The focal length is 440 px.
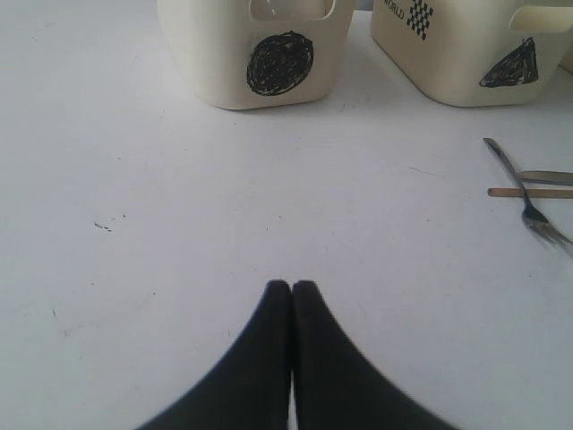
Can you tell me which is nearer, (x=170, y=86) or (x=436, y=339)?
(x=436, y=339)

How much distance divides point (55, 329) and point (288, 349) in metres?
0.21

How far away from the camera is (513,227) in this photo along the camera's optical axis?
14.34 inches

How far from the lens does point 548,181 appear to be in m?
0.42

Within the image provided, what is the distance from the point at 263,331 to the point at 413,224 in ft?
0.93

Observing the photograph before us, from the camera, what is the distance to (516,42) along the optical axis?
0.45 meters

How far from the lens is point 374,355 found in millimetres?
259

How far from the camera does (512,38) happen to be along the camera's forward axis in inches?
17.36

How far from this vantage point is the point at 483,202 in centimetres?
38.5

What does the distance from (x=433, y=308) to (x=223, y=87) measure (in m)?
0.27

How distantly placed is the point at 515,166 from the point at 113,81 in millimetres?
411

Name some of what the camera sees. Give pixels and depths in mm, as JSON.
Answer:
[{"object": "triangle bin", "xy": [466, 54], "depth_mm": 452}, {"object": "circle bin", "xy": [255, 54], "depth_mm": 393}, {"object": "chopstick", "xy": [532, 193], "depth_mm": 402}]

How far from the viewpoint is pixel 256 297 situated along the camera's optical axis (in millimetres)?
279

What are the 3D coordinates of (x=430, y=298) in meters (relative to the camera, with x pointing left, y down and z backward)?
(-0.097, 0.069, -0.296)

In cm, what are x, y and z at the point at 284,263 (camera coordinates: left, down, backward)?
(0.0, 4.7, -30.3)

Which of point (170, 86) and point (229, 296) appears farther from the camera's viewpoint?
point (170, 86)

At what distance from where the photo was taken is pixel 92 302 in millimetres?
262

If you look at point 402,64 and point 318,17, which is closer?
point 318,17
